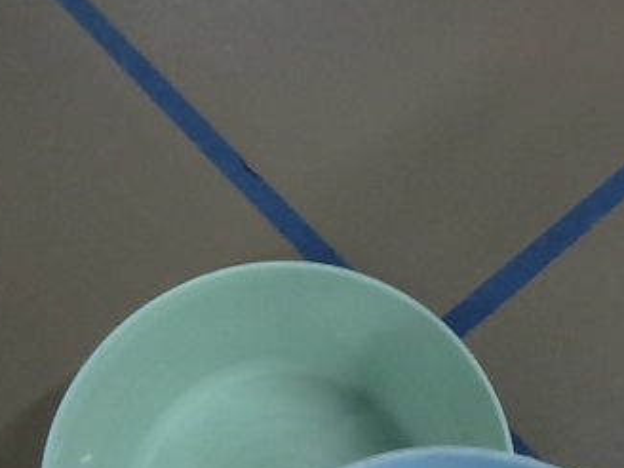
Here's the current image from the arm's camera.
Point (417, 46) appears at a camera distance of 35.7 centimetres.
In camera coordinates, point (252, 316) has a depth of 26.0 centimetres.
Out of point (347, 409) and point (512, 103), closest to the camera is point (347, 409).
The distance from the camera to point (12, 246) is 30.9 centimetres.
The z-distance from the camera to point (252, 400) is 26.9 centimetres.
